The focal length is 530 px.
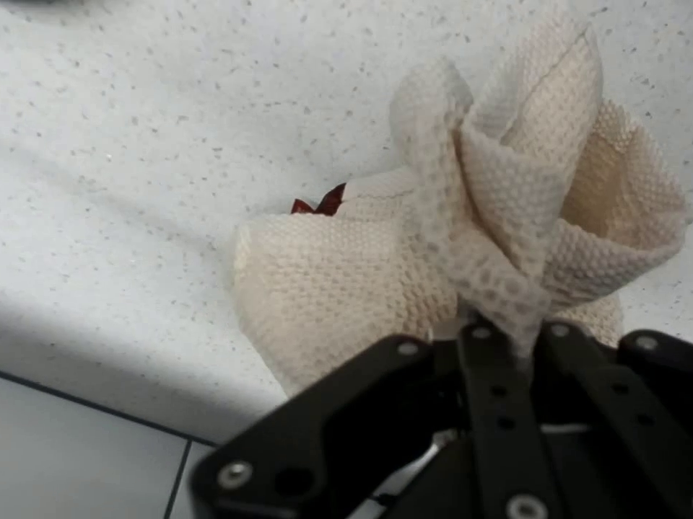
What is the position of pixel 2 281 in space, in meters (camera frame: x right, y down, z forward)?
(-0.197, 0.013, 0.324)

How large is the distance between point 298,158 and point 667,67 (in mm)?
172

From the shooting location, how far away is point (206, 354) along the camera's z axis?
35.9 cm

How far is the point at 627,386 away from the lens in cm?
9.4

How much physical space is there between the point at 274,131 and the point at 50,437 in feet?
0.89

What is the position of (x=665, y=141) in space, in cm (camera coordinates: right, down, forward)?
(15.4, -5.7, 24.1)

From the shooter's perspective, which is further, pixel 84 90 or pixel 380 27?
pixel 84 90

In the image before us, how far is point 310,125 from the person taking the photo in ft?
0.81

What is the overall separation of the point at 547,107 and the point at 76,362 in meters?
0.34

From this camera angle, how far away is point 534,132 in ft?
0.47

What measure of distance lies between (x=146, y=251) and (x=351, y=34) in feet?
0.55

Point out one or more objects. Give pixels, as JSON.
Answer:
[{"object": "cloth", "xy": [340, 282]}]

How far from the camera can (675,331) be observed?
1.069 ft

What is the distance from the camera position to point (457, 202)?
0.14 meters

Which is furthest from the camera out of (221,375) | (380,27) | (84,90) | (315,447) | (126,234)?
(221,375)

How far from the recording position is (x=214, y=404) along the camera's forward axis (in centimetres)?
39.6

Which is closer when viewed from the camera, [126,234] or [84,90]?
[84,90]

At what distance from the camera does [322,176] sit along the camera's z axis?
0.27 metres
